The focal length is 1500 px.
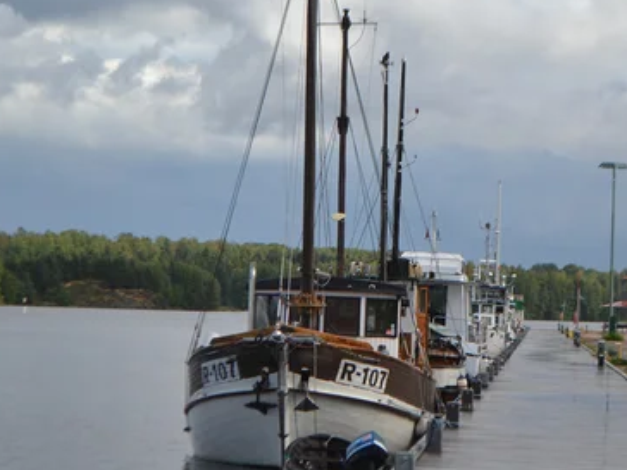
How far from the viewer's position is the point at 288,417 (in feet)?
87.3

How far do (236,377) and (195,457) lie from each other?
524cm

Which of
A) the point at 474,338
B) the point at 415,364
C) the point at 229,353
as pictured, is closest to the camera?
the point at 229,353

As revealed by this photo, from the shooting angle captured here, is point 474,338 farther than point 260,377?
Yes

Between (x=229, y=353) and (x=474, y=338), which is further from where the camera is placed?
(x=474, y=338)

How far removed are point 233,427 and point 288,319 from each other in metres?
3.30

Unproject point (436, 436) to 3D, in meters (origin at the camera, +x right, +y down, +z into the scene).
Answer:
(2.04, 3.33, 24.76)

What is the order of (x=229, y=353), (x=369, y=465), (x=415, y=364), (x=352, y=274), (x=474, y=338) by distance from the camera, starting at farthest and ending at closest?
(x=474, y=338), (x=352, y=274), (x=415, y=364), (x=229, y=353), (x=369, y=465)

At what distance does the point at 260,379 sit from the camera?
87.4ft

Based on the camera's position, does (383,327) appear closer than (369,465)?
No

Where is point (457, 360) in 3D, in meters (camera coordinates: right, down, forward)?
(4.08, 3.57, 42.43)

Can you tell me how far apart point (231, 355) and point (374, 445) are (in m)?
5.36

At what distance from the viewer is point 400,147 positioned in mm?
52176

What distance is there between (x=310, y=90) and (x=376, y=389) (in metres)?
6.62

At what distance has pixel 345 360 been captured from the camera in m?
26.7

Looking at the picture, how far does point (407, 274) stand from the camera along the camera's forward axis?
131 ft

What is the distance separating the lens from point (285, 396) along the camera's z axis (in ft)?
86.2

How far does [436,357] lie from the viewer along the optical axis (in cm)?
4233

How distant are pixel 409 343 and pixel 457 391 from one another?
5.56m

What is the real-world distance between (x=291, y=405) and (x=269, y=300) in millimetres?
5404

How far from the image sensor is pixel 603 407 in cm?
3633

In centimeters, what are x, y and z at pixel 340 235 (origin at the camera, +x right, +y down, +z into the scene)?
(70, 0, 3957)

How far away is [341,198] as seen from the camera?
43.9m
